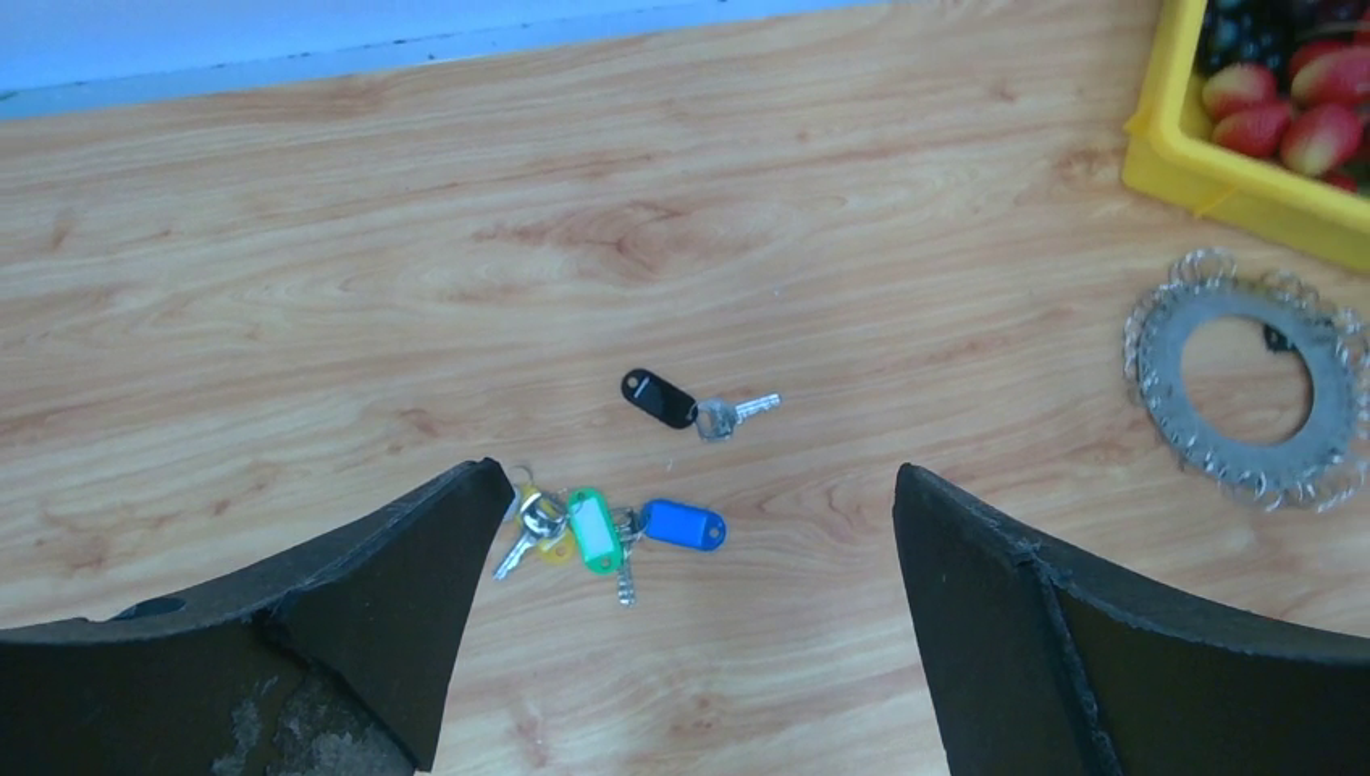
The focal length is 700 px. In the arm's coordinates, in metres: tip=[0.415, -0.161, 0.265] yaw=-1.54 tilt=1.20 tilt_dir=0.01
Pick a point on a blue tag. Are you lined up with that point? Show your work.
Blue tag: at (687, 526)
Going straight down, the gripper lands at: (667, 561)
Error right in the image ≈ 0.010 m
Error up in the image ≈ 0.019 m
Image right, in the arm's axes = (cos(yaw), sin(yaw)) = (cos(-1.54), sin(-1.54)) = (0.031, -1.000)
Image up, in the arm's axes = (-sin(yaw), cos(yaw)) = (1.000, 0.031)
Move = error right × image right + error up × image up = 0.010 × (0.031, -1.000) + 0.019 × (1.000, 0.031) = (0.019, -0.009) m
Goal = tip + move = (0.415, -0.161) + (0.019, -0.009) = (0.434, -0.170) m
Length of the move = √(0.019² + (-0.009)²) = 0.021 m
Lined up (within 0.02 m)? 0.021 ≥ 0.02, so no
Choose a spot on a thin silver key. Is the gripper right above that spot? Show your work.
Thin silver key: at (721, 416)
Going straight down, the gripper lands at: (667, 561)
Error right in the image ≈ 0.030 m
Error up in the image ≈ 0.082 m
Image right, in the arm's axes = (cos(yaw), sin(yaw)) = (cos(-1.54), sin(-1.54)) = (0.031, -1.000)
Image up, in the arm's axes = (-sin(yaw), cos(yaw)) = (1.000, 0.031)
Move = error right × image right + error up × image up = 0.030 × (0.031, -1.000) + 0.082 × (1.000, 0.031) = (0.083, -0.027) m
Goal = tip + move = (0.415, -0.161) + (0.083, -0.027) = (0.498, -0.188) m
Length of the move = √(0.083² + (-0.027)²) = 0.087 m
Lined up (within 0.02 m)? 0.087 ≥ 0.02, so no
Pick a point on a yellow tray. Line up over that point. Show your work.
Yellow tray: at (1235, 189)
Going straight down, the gripper lands at: (667, 561)
Error right in the image ≈ 0.340 m
Error up in the image ≈ 0.218 m
Image right, in the arm's axes = (cos(yaw), sin(yaw)) = (cos(-1.54), sin(-1.54)) = (0.031, -1.000)
Image up, in the arm's axes = (-sin(yaw), cos(yaw)) = (1.000, 0.031)
Move = error right × image right + error up × image up = 0.340 × (0.031, -1.000) + 0.218 × (1.000, 0.031) = (0.229, -0.333) m
Goal = tip + move = (0.415, -0.161) + (0.229, -0.333) = (0.644, -0.494) m
Length of the move = √(0.229² + (-0.333)²) = 0.404 m
Lined up before the move (within 0.02 m)? 0.404 ≥ 0.02, so no
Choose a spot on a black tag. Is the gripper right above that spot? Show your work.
Black tag: at (648, 392)
Going straight down, the gripper lands at: (667, 561)
Error right in the image ≈ -0.013 m
Error up in the image ≈ 0.094 m
Image right, in the arm's axes = (cos(yaw), sin(yaw)) = (cos(-1.54), sin(-1.54)) = (0.031, -1.000)
Image up, in the arm's axes = (-sin(yaw), cos(yaw)) = (1.000, 0.031)
Move = error right × image right + error up × image up = -0.013 × (0.031, -1.000) + 0.094 × (1.000, 0.031) = (0.094, 0.016) m
Goal = tip + move = (0.415, -0.161) + (0.094, 0.016) = (0.509, -0.145) m
Length of the move = √(0.094² + 0.016²) = 0.095 m
Lined up (within 0.02 m)? 0.095 ≥ 0.02, so no
